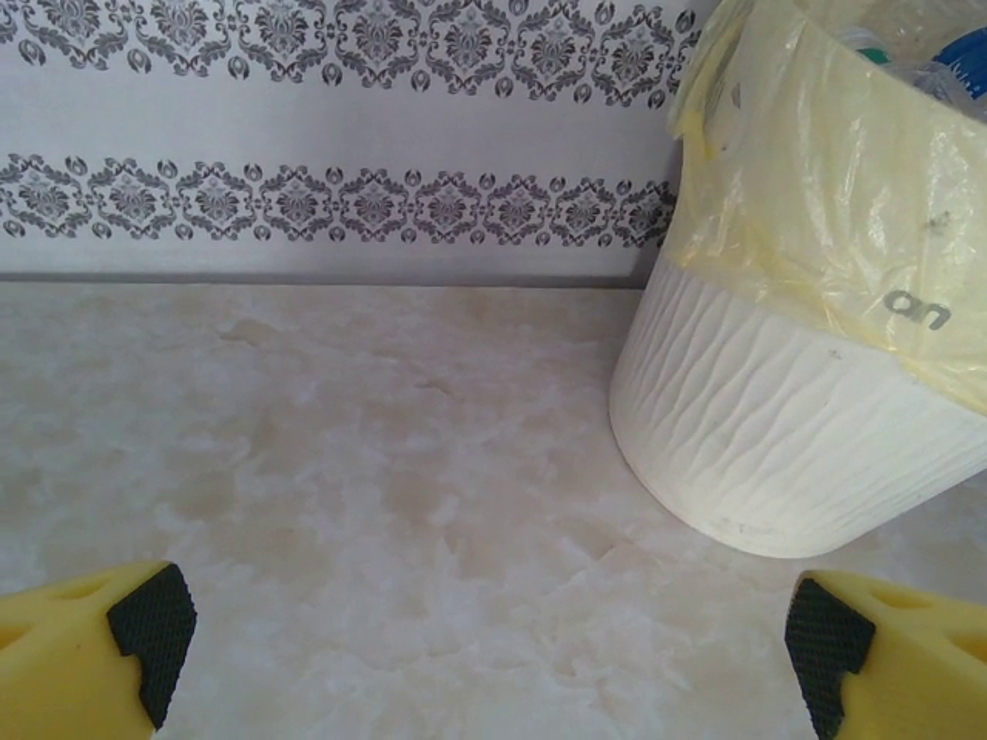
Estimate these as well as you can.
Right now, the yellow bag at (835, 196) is 22cm from the gripper tips.
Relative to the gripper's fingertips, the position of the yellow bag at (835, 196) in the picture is higher.
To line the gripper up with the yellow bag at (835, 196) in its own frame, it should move 14cm right and 3cm up.
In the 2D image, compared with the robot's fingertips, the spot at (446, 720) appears lower.
